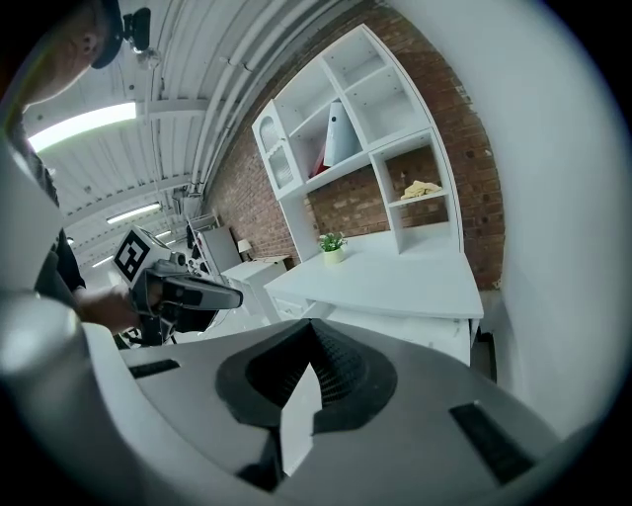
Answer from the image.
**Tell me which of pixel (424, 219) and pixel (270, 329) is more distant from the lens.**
Pixel (424, 219)

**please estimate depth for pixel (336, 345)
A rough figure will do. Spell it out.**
Eight centimetres

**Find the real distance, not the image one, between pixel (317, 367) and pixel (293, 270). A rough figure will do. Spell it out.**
Ninety-eight centimetres

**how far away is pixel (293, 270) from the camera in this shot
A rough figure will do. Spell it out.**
One hundred six centimetres

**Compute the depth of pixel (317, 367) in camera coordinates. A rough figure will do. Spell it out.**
Nine centimetres

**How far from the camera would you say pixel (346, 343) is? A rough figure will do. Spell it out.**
Seven centimetres

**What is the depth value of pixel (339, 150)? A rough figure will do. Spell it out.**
Sixty-eight centimetres

